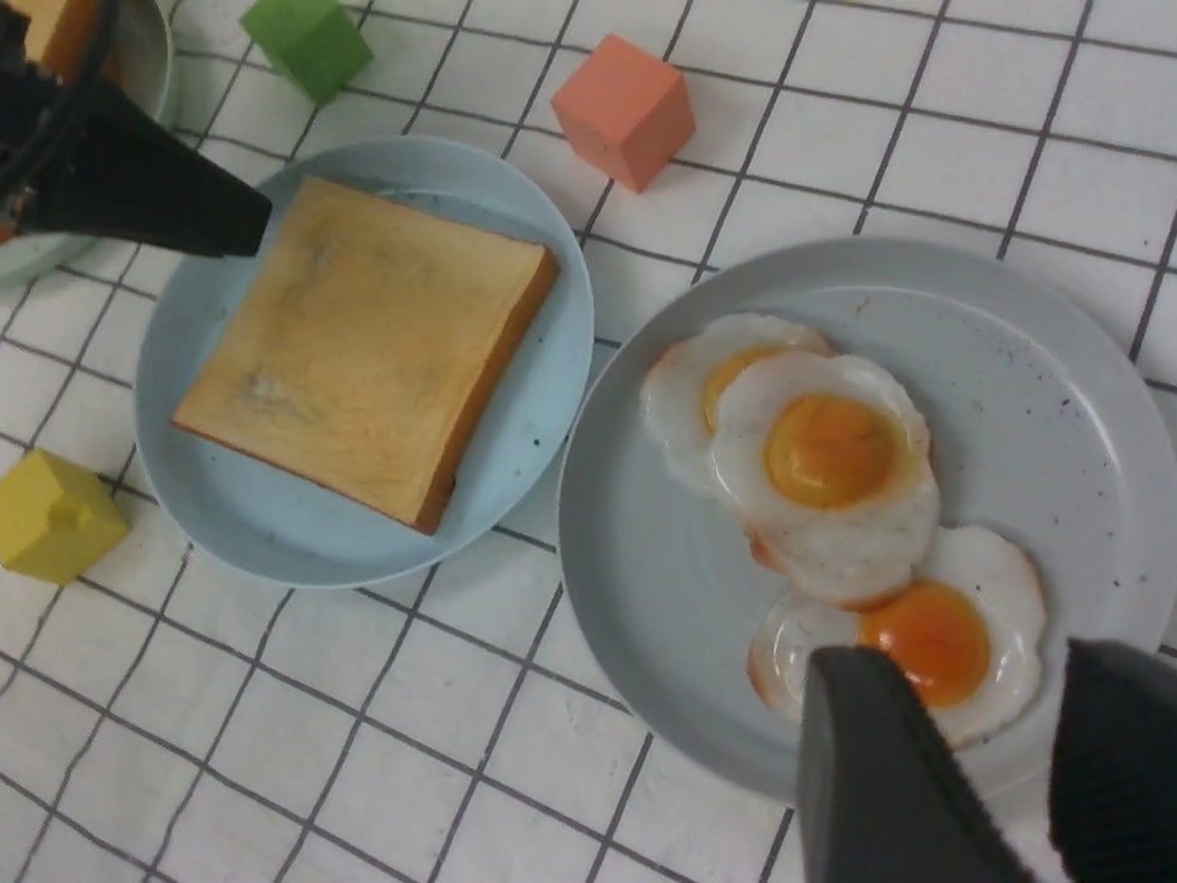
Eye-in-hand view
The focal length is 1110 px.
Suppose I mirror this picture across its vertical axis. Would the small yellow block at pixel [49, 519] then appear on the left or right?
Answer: right
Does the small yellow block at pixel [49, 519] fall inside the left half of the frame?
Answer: yes
